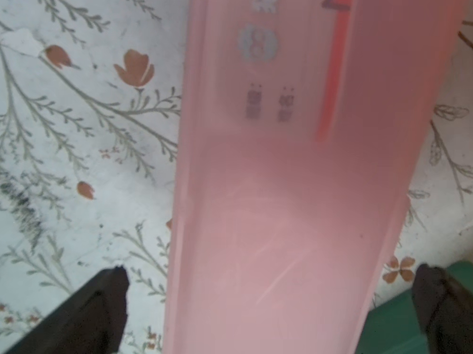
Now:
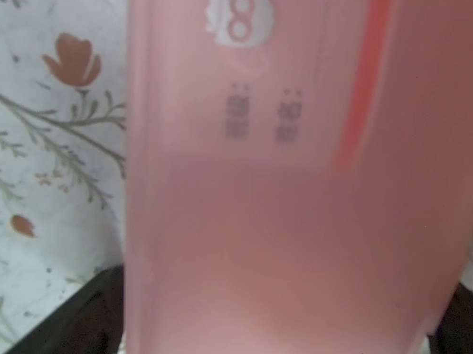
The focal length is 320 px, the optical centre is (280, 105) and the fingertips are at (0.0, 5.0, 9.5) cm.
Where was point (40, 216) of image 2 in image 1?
[99, 182]
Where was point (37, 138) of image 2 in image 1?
[103, 123]
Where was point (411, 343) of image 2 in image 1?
[374, 269]
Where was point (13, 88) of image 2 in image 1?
[90, 87]
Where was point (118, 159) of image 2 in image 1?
[160, 139]
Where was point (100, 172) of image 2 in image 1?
[147, 148]
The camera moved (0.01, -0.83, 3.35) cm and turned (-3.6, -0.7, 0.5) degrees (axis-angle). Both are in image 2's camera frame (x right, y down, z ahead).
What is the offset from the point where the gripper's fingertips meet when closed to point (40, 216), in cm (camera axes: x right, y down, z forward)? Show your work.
Same point in image 1: (99, 182)
Lens distortion: small
With the camera's turn undone = (99, 182) rotated by (3.6, 0.7, -0.5) degrees = (107, 162)
Shift in x = 107 - 40 = 67 px
Pixels from centre = 107 - 280 = -173 px
Depth = (focal length · move right - pixels from centre · move ahead) / shift = (320 · 0.01 - (-173) · 3.35) / 67 = (3.2 - (-579.55)) / 67 = 582.75 / 67 = 8.7 cm
Right of the camera = (x - centre x) · depth / focal length = (40 - 280) · 8.7 / 320 = -6.5 cm
Down from the camera = (y - centre y) · depth / focal length = (216 - 105) · 8.7 / 320 = 3.0 cm
From the fingertips = (right, down, depth) - fingertips = (-6.5, 3.0, 8.7) - (0.0, 5.0, 9.5) = (-6.5, -2.0, -0.8) cm
Is that point where the fingertips would close? no
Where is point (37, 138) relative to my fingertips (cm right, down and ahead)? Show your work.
Same point in image 1: (103, 123)
Lens distortion: small
With the camera's turn undone = (103, 123) rotated by (3.6, 0.7, -0.5) degrees = (108, 104)
Shift in x = 108 - 37 = 71 px
Pixels from centre = 108 - 280 = -172 px
Depth = (focal length · move right - pixels from centre · move ahead) / shift = (320 · 0.01 - (-172) · 3.35) / 71 = (3.2 - (-576.2)) / 71 = 579.4 / 71 = 8.2 cm
Right of the camera = (x - centre x) · depth / focal length = (37 - 280) · 8.2 / 320 = -6.2 cm
Down from the camera = (y - centre y) · depth / focal length = (138 - 105) · 8.2 / 320 = 0.8 cm
From the fingertips = (right, down, depth) - fingertips = (-6.2, 0.8, 8.2) - (0.0, 5.0, 9.5) = (-6.2, -4.2, -1.3) cm
Is that point where the fingertips would close? no
